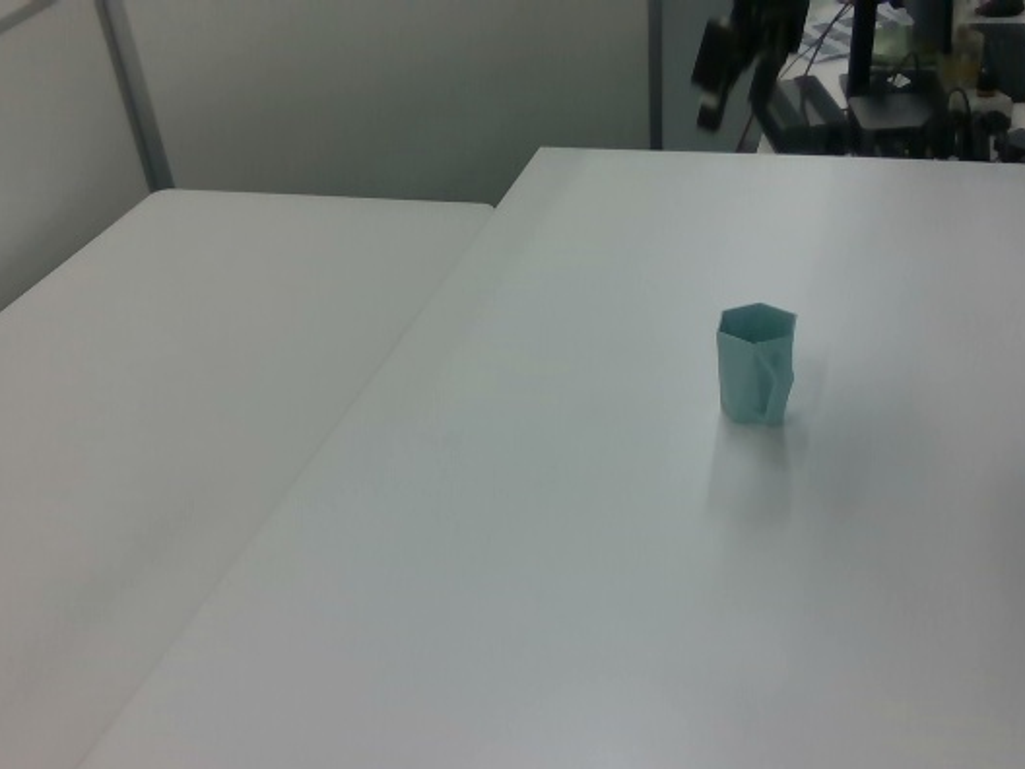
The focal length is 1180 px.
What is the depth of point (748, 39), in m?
1.05
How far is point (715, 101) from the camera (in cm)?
106.9
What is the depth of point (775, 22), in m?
1.06
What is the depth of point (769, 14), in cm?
105.4
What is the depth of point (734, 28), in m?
1.01
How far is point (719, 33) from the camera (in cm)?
102.2
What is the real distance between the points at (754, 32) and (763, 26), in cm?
1.0
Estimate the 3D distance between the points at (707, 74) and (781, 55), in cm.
11.2
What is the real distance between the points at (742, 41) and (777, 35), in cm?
5.1
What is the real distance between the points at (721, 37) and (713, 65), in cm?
4.1
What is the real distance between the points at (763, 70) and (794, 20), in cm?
5.2
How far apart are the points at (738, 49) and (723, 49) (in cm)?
4.5
